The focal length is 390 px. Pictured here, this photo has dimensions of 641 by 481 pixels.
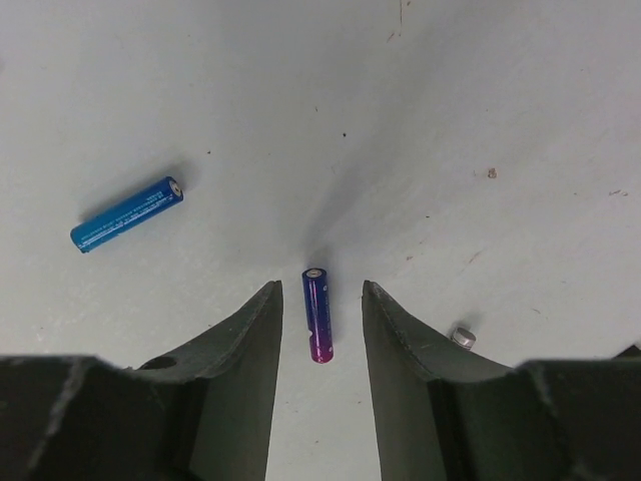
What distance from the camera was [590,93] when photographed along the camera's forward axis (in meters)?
0.152

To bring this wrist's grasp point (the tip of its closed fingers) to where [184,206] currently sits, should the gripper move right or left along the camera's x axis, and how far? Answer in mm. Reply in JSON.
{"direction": "left", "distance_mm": 54}

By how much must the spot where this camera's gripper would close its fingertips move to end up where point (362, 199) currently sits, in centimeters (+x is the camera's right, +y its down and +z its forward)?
(1.6, -3.5, 1.1)

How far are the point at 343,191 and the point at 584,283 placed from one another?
0.413 feet

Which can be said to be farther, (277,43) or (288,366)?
(288,366)

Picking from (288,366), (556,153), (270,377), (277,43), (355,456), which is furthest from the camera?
(355,456)

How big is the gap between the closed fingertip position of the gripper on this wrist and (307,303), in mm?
21

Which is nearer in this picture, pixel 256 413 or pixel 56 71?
pixel 256 413

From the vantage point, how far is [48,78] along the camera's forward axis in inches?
5.28

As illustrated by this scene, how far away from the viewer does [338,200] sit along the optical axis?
0.523 feet

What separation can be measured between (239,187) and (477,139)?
0.096 m

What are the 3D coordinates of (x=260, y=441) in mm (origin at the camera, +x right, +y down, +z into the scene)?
(-16, 50, 98)

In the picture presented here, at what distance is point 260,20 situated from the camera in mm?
133

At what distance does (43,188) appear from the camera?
14.8 cm

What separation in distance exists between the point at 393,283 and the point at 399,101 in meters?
0.077

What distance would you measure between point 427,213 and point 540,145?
53 mm

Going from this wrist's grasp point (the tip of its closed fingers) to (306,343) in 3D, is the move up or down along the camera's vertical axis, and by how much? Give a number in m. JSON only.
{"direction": "down", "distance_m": 0.030}

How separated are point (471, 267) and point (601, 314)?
7.7 centimetres

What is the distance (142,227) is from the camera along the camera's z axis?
0.514 feet

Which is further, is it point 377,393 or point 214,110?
point 214,110

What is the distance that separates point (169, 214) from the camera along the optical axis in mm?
156

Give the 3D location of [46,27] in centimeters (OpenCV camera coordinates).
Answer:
(-9.2, -7.2, 12.9)

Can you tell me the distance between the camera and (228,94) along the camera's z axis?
0.141 m

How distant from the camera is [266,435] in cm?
11.1

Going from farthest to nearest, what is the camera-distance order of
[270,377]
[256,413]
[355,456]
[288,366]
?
[355,456]
[288,366]
[270,377]
[256,413]

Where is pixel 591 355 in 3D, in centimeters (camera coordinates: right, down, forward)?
(13.9, 5.8, 20.2)

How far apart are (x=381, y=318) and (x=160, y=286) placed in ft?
0.348
